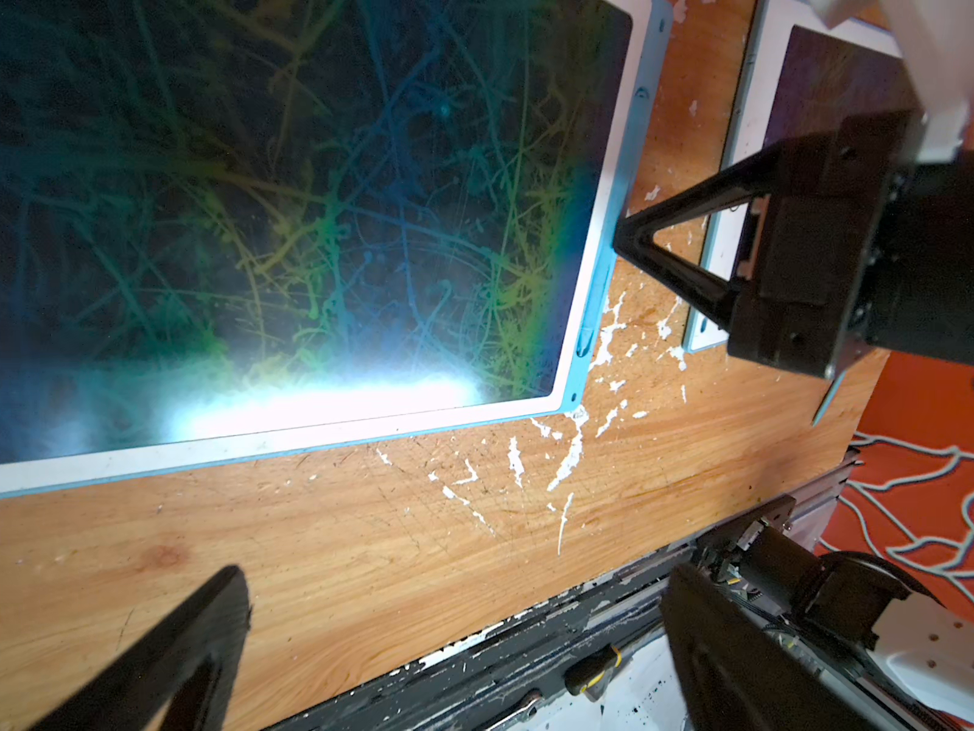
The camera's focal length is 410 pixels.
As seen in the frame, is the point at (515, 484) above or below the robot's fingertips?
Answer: The point at (515, 484) appears above the robot's fingertips in the frame.
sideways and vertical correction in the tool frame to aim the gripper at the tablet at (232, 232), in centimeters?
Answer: You'd move 7.1 centimeters left and 6.2 centimeters up.
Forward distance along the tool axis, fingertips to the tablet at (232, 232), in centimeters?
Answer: Approximately 7.2 centimeters.
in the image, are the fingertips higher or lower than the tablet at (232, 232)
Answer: The fingertips are lower in the image.
